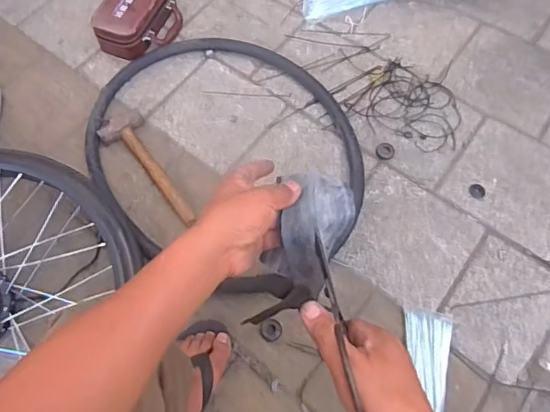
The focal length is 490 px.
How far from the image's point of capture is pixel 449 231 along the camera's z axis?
3.449ft

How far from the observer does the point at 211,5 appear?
4.164ft

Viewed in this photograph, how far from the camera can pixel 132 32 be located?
1118 millimetres

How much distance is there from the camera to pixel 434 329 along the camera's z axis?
0.979 meters

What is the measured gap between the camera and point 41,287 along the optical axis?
3.099ft

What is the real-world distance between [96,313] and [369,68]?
0.955 m

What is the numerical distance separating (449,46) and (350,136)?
357 mm

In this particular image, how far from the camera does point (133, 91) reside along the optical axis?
3.788 ft

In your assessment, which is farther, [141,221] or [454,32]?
[454,32]

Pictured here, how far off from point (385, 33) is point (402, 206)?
0.461 metres

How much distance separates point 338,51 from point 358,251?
0.504 meters

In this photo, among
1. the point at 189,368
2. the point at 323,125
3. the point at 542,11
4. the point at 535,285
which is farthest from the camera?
the point at 542,11

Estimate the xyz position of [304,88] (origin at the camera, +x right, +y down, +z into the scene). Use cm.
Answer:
(6.8, -28.4, 116.7)

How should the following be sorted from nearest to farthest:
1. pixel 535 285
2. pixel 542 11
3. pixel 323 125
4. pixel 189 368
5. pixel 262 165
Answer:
1. pixel 262 165
2. pixel 189 368
3. pixel 535 285
4. pixel 323 125
5. pixel 542 11

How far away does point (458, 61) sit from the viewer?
47.25 inches

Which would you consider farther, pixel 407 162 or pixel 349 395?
pixel 407 162

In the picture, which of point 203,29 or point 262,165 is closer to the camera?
point 262,165

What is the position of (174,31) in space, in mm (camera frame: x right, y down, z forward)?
(-263, -457, 1226)

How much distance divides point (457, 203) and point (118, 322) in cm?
83.1

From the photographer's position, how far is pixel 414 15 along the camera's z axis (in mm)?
1258

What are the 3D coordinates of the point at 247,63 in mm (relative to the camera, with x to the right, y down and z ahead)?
(-69, -357, 1199)

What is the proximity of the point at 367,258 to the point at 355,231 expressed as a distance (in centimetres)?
5.9

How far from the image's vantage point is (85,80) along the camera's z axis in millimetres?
1155
